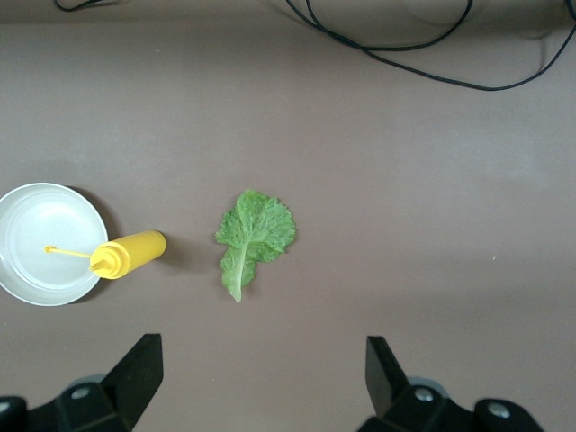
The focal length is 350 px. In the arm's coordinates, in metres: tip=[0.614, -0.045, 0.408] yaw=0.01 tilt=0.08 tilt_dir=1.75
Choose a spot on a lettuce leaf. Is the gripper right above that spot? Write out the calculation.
Lettuce leaf: at (258, 229)
Where the gripper would land: (284, 245)
Gap right in the picture ≈ -0.041 m
Gap up in the picture ≈ 0.028 m
Picture right, in the arm's axes = (cos(yaw), sin(yaw)) = (cos(0.01), sin(0.01)) = (1.000, 0.010)
Picture up, in the arm's axes = (-sin(yaw), cos(yaw)) = (-0.010, 1.000)
Move = gap right × picture right + gap up × picture up = -0.041 × (1.000, 0.010) + 0.028 × (-0.010, 1.000) = (-0.041, 0.028) m
New position = tip + move = (0.614, -0.045) + (-0.041, 0.028) = (0.573, -0.017) m
Distance to move = √((-0.041)² + 0.028²) = 0.050 m
Lined up (within 0.02 m)? 0.050 ≥ 0.02, so no
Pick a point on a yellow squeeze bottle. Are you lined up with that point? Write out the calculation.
Yellow squeeze bottle: at (114, 258)
Where the gripper would land: (284, 245)
Gap right in the picture ≈ -0.205 m
Gap up in the picture ≈ 0.002 m
Picture right, in the arm's axes = (cos(yaw), sin(yaw)) = (cos(0.01), sin(0.01)) = (1.000, 0.010)
Picture up, in the arm's axes = (-sin(yaw), cos(yaw)) = (-0.010, 1.000)
Move = gap right × picture right + gap up × picture up = -0.205 × (1.000, 0.010) + 0.002 × (-0.010, 1.000) = (-0.205, 0.000) m
New position = tip + move = (0.614, -0.045) + (-0.205, 0.000) = (0.409, -0.045) m
Distance to move = √((-0.205)² + 0.000²) = 0.205 m
Lined up (within 0.02 m)? 0.205 ≥ 0.02, so no
